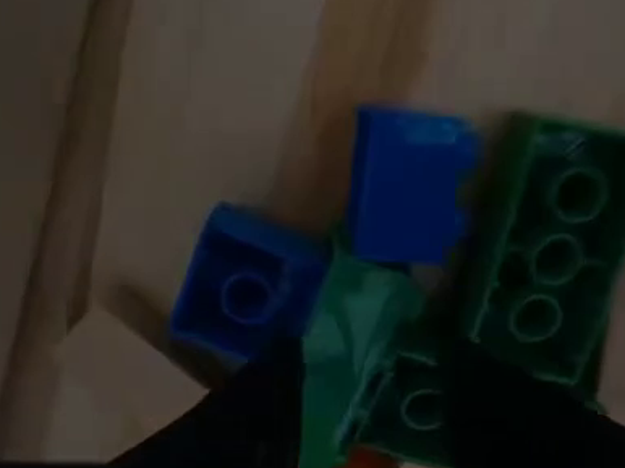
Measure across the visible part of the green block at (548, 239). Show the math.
Actual size ≈ 3.5 cm
Endpoints: (479, 215), (620, 265)
Apparent size = √((620 - 479)² + (265 - 215)²) = 150 px
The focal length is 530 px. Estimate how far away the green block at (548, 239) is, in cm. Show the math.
Depth = focal length × actual size / apparent size = 530 × 3.5 / 150 = 12.4 cm
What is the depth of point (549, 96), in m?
0.136
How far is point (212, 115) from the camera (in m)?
0.137
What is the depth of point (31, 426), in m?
0.170
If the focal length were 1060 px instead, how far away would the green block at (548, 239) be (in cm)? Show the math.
Depth = focal length × actual size / apparent size = 1060 × 3.5 / 150 = 24.7 cm
